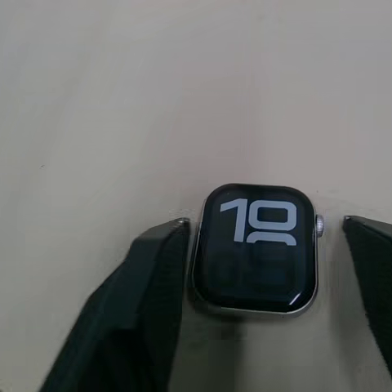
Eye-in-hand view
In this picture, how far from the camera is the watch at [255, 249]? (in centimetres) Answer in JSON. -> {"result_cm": 9.4}
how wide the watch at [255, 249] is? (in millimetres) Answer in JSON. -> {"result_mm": 36}
